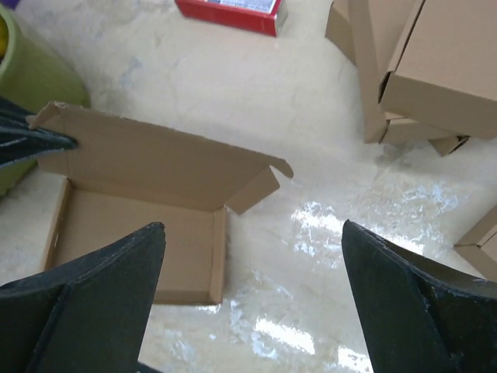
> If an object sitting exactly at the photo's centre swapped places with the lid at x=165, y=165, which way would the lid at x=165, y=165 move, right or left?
right
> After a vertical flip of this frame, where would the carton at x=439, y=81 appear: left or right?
right
